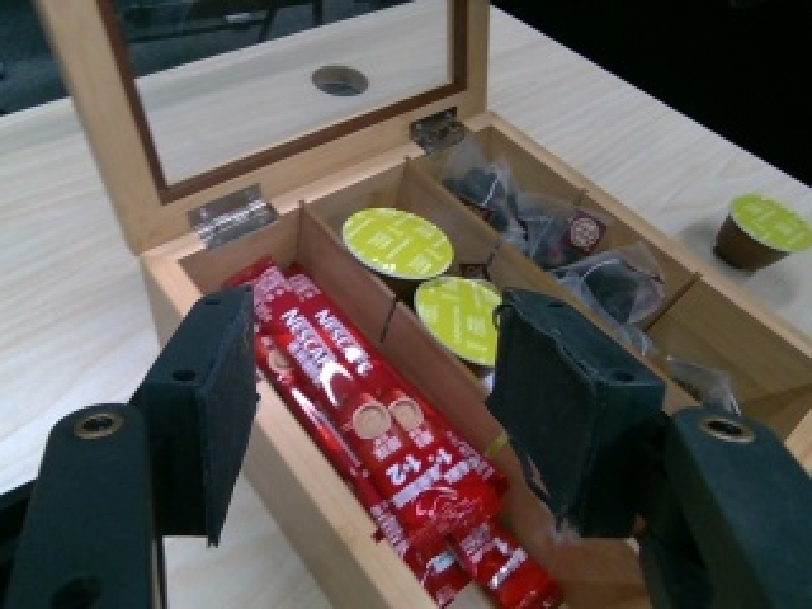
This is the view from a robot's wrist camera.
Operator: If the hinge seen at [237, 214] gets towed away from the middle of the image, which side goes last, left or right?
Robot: Right
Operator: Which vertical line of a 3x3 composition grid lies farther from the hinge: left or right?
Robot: Right
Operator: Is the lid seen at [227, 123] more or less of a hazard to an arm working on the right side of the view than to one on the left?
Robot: Less
